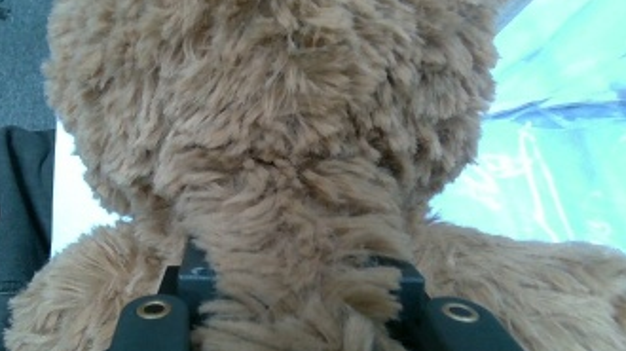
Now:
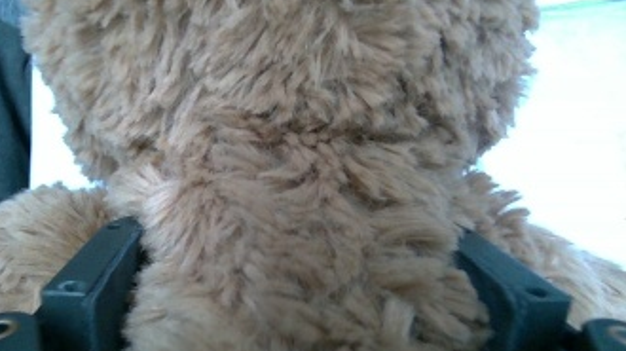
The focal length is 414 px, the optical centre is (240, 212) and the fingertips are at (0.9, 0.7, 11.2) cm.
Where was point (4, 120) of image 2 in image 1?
[22, 214]
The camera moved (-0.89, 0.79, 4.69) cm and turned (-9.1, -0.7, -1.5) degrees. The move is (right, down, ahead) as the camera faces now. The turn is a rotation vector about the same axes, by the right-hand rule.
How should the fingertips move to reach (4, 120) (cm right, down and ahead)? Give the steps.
Same point in image 1: (22, 214)
Lens distortion: small
Without the rotation = (22, 214) rotated by (9.1, 0.7, 1.5) degrees = (27, 142)
Shift in x = 27 − 4 = 23 px
Pixels from centre = 27 − 240 = -213 px
Depth = (focal length × move right − pixels from centre × move ahead) / shift = (414 × (-0.89) − (-213) × 4.69) / 23 = (-368.46 − (-998.97)) / 23 = 630.51 / 23 = 27.4 cm
Right of the camera ≈ -15.8 cm
Down from the camera ≈ -6.2 cm
From the fingertips = (right, down, depth) − fingertips = (-15.8, -6.2, 27.4) − (0.9, 0.7, 11.2) = (-16.7, -6.9, 16.2) cm
Between the fingers? no
